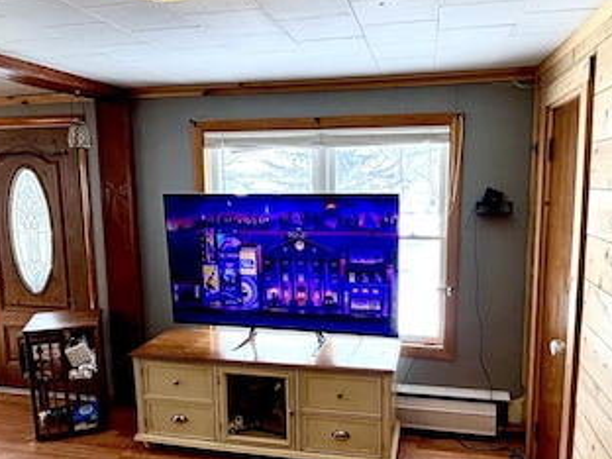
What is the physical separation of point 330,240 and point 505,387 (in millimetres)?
1532

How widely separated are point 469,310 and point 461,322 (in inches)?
3.7

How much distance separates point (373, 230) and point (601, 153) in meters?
1.30

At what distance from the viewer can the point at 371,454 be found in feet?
9.50

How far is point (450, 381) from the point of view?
11.2ft

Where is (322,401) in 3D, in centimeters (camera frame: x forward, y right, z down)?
(295, 10, 100)

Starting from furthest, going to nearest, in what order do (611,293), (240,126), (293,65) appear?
(240,126) > (293,65) > (611,293)

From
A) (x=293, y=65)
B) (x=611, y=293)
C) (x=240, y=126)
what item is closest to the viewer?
(x=611, y=293)

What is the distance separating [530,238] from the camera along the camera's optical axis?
10.4ft

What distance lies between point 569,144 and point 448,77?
0.89 meters

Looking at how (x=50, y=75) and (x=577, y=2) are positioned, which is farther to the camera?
(x=50, y=75)

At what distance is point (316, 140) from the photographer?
3517 mm

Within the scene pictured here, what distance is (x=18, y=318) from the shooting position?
423 cm

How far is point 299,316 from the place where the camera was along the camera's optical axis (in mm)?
3167

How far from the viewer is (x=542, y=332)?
2839 millimetres

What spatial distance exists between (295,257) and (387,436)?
1160mm

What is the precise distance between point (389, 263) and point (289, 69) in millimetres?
1281

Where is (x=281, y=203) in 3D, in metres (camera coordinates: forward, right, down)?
(3.12, -0.14, -0.15)

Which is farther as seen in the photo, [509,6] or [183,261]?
[183,261]

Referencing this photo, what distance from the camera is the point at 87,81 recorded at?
344 centimetres

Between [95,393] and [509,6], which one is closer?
[509,6]

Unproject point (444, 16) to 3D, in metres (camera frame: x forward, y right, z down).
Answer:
(2.15, 0.57, -0.86)

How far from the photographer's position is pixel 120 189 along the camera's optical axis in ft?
12.6
